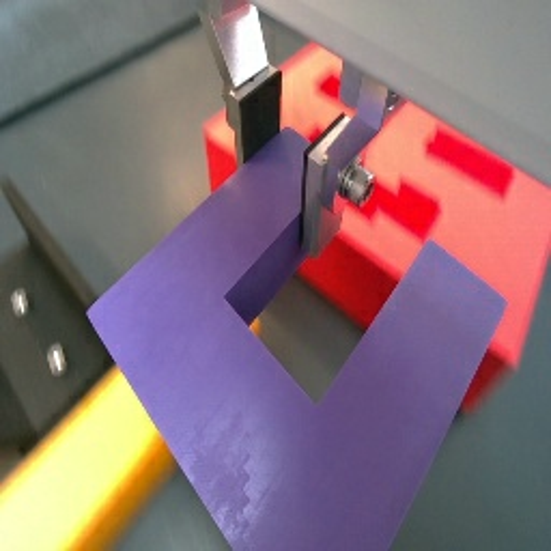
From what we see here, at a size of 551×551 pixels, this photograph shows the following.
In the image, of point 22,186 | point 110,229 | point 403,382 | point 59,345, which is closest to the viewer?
point 403,382

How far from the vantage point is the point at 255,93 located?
138 millimetres

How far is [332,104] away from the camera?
28.5cm

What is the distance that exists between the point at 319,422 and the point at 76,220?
0.27m

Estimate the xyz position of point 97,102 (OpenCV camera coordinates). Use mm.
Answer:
(-192, -145, 373)

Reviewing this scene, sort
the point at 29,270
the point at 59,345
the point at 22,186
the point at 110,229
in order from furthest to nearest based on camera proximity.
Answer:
the point at 22,186 → the point at 110,229 → the point at 29,270 → the point at 59,345

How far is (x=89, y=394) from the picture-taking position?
0.691ft

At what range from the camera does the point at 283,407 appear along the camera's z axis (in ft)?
0.34

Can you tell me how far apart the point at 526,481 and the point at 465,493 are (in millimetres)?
38

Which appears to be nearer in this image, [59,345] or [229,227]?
[229,227]

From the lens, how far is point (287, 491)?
0.309 feet

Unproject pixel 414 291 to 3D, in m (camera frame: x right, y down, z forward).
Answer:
(0.053, 0.005, 0.122)

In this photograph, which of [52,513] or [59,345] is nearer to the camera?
[52,513]

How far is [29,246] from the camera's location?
10.28 inches

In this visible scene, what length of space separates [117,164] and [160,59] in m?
0.16

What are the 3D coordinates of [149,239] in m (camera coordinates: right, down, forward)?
(-0.099, -0.022, 0.276)

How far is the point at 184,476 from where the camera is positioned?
7.52 inches

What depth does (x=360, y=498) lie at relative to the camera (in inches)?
3.70

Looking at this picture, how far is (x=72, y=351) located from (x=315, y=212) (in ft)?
0.59

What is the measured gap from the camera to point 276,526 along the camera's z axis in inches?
3.57

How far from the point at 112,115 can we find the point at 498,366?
15.11 inches

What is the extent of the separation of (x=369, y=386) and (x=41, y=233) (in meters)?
0.21

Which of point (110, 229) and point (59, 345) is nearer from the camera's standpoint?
point (59, 345)
